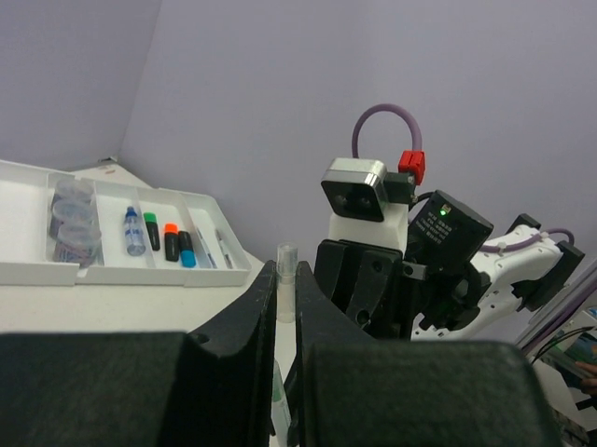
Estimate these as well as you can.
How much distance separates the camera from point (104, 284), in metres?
0.575
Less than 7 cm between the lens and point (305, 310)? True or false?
False.
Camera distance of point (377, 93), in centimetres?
70.3
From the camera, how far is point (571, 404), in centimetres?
95.9
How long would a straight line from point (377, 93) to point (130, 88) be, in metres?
0.575
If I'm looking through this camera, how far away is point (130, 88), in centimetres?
85.0
